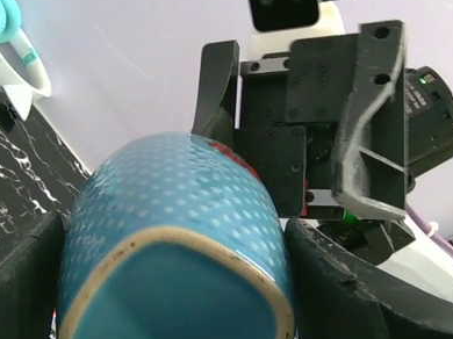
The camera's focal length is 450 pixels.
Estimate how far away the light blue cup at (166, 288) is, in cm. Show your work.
True size ≈ 5.4 cm
Endpoints: (59, 288), (289, 288)
Size in the image = 289 - 59 = 230 px
Distance from the camera = focal length · true size / size in the image = 450 · 5.4 / 230 = 10.6 cm
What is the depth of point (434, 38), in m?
0.659
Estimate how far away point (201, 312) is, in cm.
10.2
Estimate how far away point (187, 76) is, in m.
0.724
